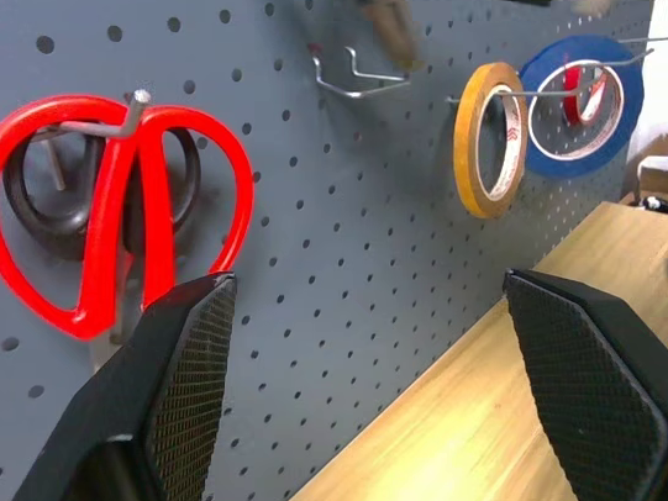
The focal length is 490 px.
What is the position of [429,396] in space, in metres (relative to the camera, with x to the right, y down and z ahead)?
(0.074, 0.114, 0.381)

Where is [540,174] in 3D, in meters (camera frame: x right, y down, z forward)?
(0.183, -0.067, 0.429)

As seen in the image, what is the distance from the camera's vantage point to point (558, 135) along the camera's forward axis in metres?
0.462

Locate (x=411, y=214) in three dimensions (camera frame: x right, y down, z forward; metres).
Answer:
(0.053, -0.025, 0.331)

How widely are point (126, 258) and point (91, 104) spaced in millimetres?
57

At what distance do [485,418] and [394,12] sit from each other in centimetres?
28.8

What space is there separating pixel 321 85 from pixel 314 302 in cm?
12.1

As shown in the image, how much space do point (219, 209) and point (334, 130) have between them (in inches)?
3.16

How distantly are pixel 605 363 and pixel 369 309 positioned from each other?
25.8 cm

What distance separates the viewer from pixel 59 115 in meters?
0.144

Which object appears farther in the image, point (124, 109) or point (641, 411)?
point (124, 109)

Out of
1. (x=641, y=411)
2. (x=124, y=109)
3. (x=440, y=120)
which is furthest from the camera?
(x=440, y=120)

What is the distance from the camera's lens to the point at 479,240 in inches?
16.19

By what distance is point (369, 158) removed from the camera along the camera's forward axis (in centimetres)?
28.8

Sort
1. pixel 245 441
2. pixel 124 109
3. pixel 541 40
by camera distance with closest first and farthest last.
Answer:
pixel 124 109 → pixel 245 441 → pixel 541 40

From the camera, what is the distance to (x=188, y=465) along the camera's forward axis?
7.2cm

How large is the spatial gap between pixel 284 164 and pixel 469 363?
0.256 meters

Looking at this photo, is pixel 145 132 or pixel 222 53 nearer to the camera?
pixel 145 132

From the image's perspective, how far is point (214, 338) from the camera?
89 mm

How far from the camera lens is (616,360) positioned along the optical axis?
6.9cm

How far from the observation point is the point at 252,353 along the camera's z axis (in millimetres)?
265

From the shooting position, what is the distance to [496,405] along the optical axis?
37.1 centimetres

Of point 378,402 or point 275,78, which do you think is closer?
point 275,78
